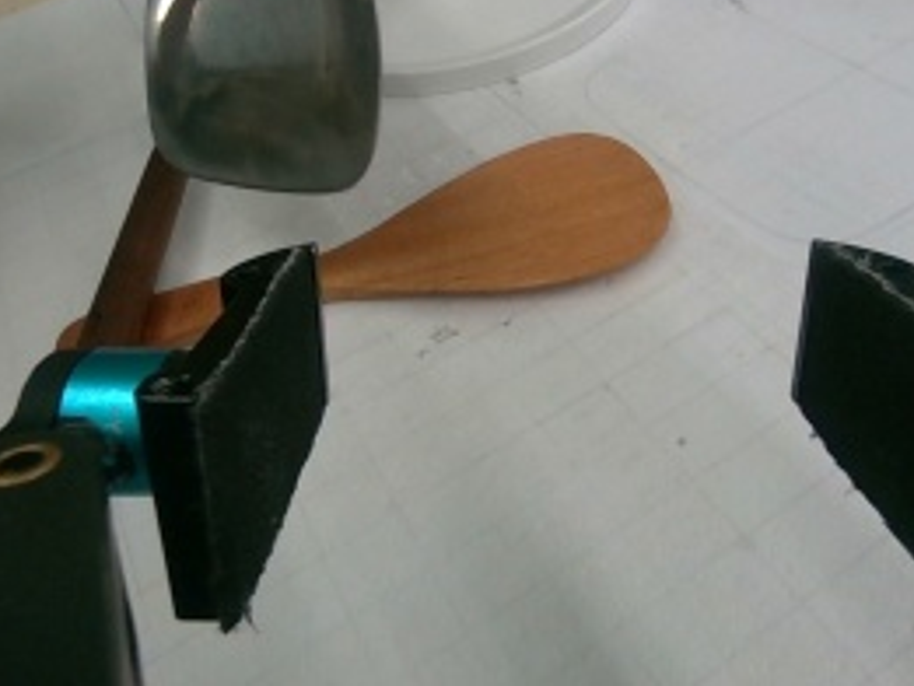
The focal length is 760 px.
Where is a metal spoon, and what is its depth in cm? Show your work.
Location: (264, 33)
Endpoints: (148, 25), (372, 13)
Apparent size = sqrt((372 - 148)^2 + (25 - 13)^2) = 224 px
True size ≈ 5.8 cm
Distance from the camera = focal length * true size / apparent size = 760 * 5.8 / 224 = 19.7 cm
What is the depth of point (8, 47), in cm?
46.0
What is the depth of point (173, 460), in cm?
6.9
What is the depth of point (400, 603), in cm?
19.4
